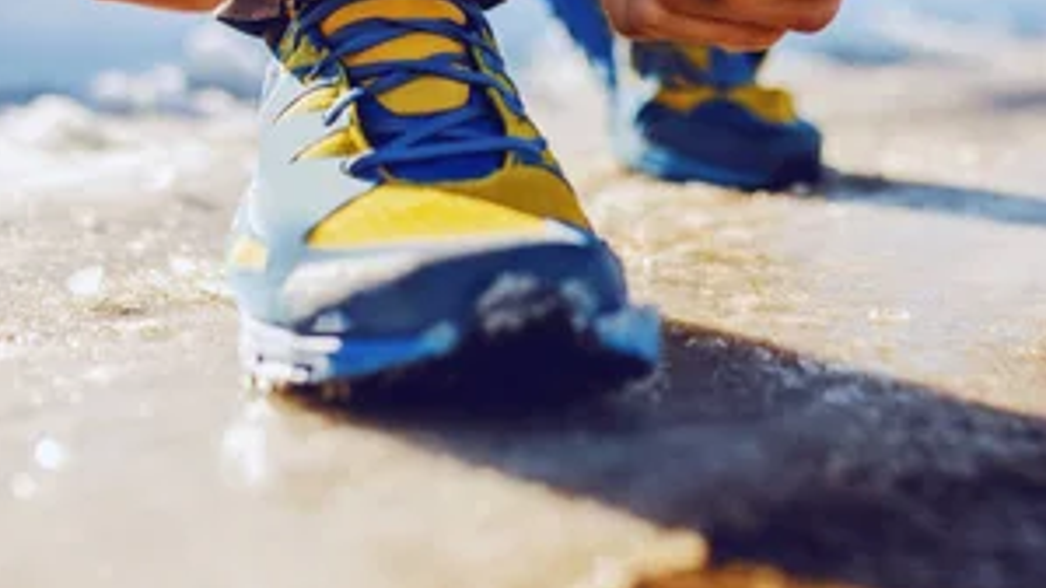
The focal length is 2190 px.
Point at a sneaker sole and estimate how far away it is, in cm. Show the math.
Location: (470, 348)
Edge pixels: (243, 365), (662, 337)
Size in pixels = √((662 - 243)² + (365 - 337)²) = 420 px
Physical size ≈ 11.4 cm
Depth = focal length · physical size / size in pixels = 2190 · 11.4 / 420 = 59.4 cm
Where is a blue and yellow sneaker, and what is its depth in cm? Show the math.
Location: (418, 215)
Edge pixels: (292, 22), (533, 390)
Size in pixels = √((533 - 292)² + (390 - 22)²) = 440 px
Physical size ≈ 12.3 cm
Depth = focal length · physical size / size in pixels = 2190 · 12.3 / 440 = 61.2 cm
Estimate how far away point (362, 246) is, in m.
0.599
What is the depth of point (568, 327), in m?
0.592
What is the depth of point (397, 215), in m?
0.610
